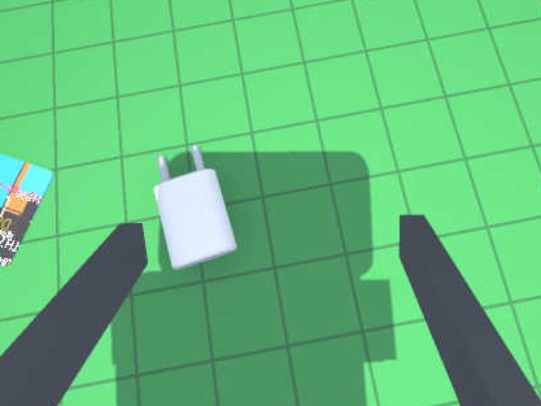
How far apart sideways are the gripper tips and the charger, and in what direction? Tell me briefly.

Something like 46 millimetres to the left.

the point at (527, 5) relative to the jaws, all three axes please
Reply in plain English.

Should be 143 millimetres to the right, 62 millimetres up and 179 millimetres forward.

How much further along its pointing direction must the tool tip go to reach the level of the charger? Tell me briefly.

Approx. 98 millimetres.

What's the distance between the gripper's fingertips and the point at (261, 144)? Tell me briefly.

My estimate: 135 millimetres.

